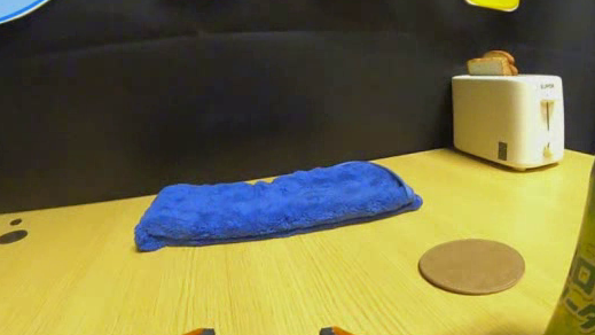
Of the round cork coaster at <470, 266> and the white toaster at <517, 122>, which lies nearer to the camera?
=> round cork coaster
